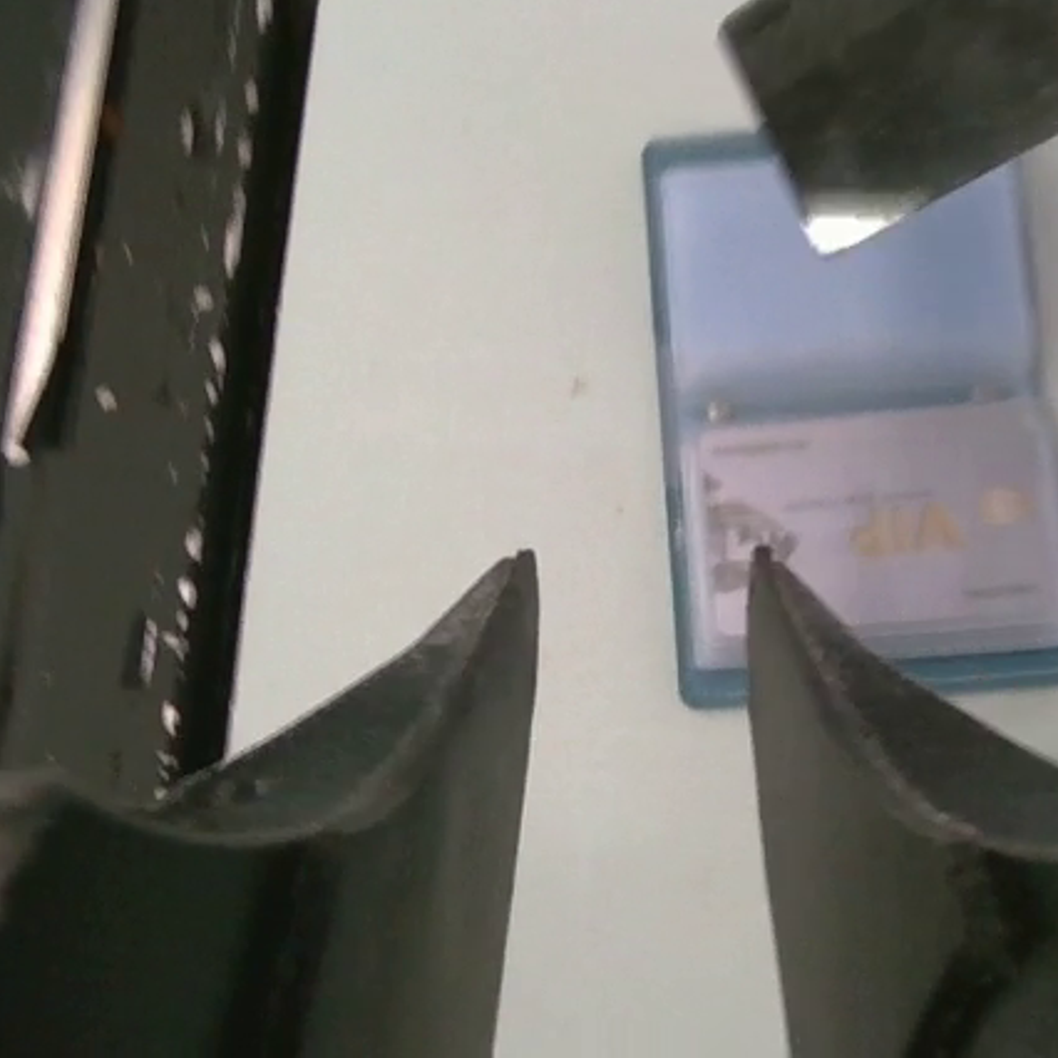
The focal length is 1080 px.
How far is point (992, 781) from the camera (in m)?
0.077
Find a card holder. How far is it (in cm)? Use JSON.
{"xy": [855, 418], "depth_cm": 28.3}
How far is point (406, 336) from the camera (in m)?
0.304
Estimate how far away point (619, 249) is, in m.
0.308
